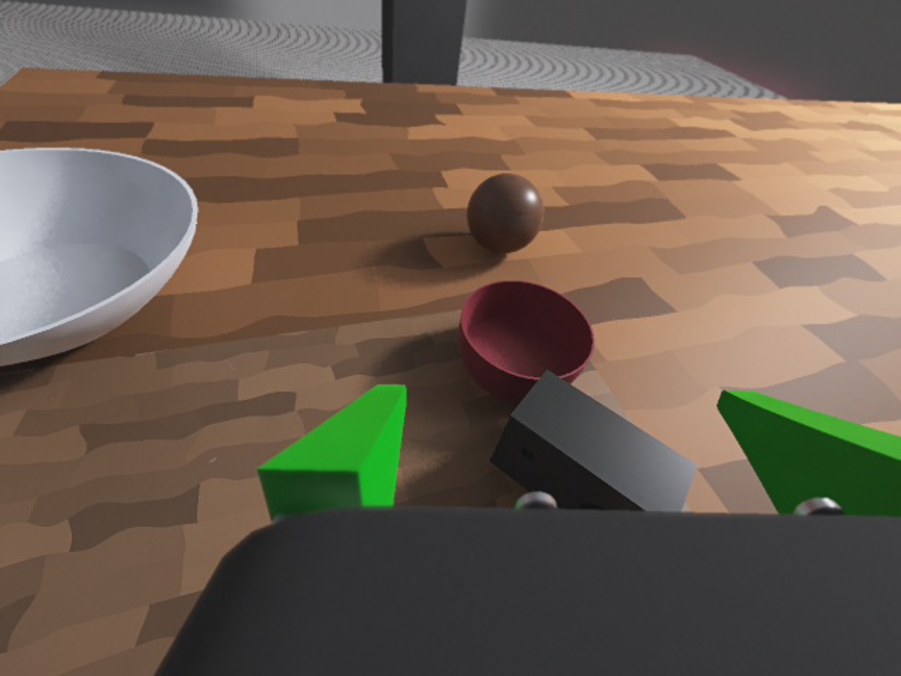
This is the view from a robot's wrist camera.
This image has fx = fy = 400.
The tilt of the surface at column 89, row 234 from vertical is 48°.
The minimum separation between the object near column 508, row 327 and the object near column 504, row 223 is 6 cm.
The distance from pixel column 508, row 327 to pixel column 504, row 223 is 8 cm.
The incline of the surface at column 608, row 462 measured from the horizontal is 0°.
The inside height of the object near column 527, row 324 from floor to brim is 3 cm.
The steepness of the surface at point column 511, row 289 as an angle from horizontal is 87°.
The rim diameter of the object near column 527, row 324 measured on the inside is 8 cm.
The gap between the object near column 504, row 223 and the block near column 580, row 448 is 14 cm.
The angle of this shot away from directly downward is 42°.
